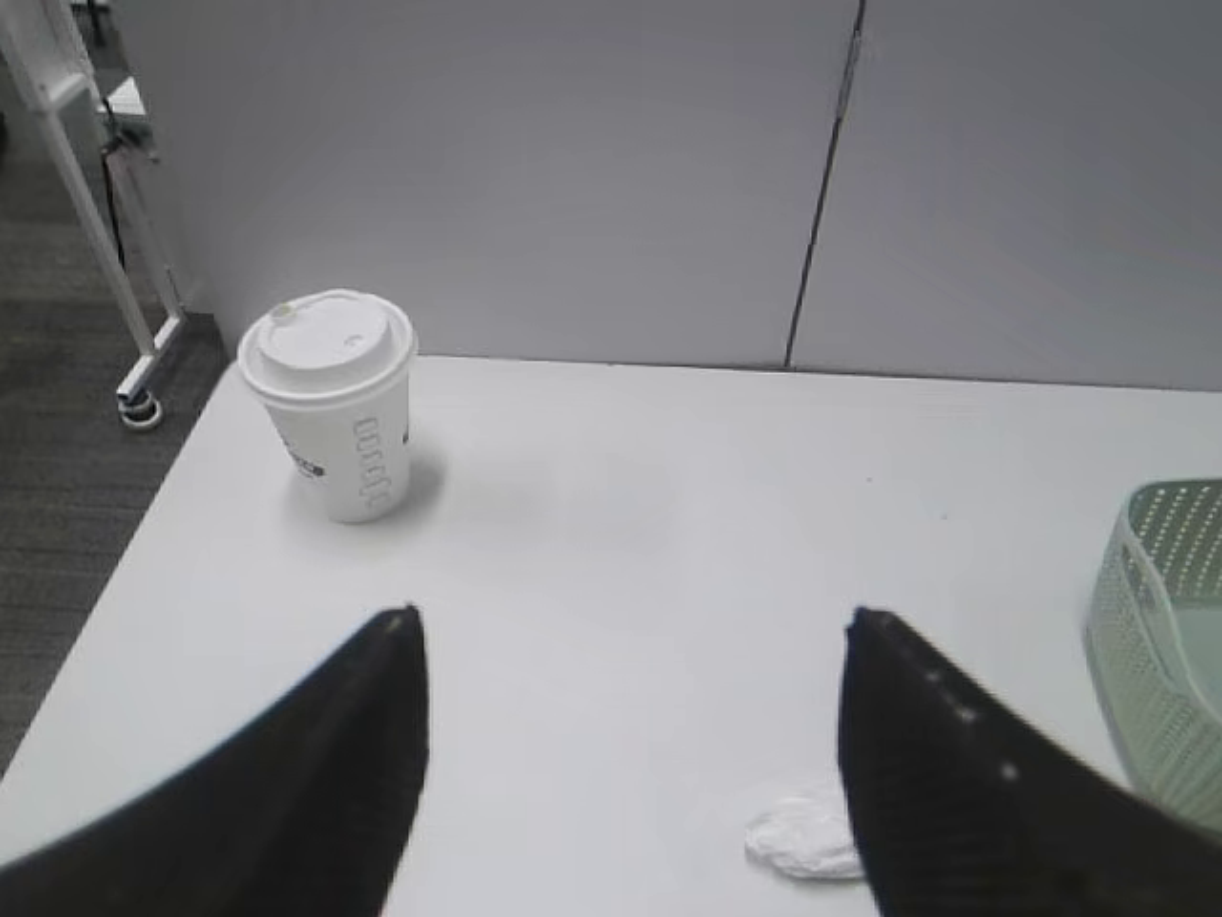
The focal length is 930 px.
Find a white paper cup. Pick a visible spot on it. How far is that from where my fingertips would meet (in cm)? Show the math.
Where the fingertips would meet: pixel (634, 685), depth ≈ 12.0 cm
White paper cup: pixel (325, 362), depth ≈ 47.1 cm
Ahead = object depth − fingertip depth = 47.1 − 12.0 = 35.1 cm
Right of the fingertips ≈ -14.9 cm
Down from the fingertips ≈ -6.7 cm
Total distance = √(ahead² + right² + down²) = √(35.1² + (-14.9)² + (-6.7)²) = 38.7 cm
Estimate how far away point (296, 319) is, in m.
0.480
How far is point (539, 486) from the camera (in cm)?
55.7
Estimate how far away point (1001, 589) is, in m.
0.522
